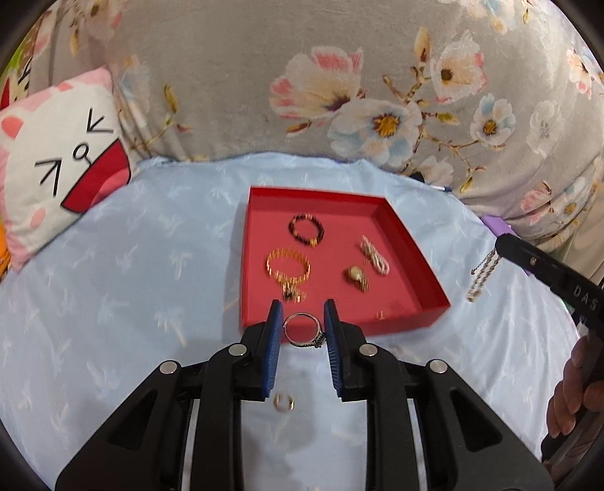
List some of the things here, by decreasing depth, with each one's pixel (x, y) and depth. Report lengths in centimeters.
- white cord bundle: [379, 262]; 33.4 cm
- red tray: [411, 297]; 30.2 cm
- gold brooch: [355, 274]; 30.1 cm
- gold bracelet: [288, 285]; 28.5 cm

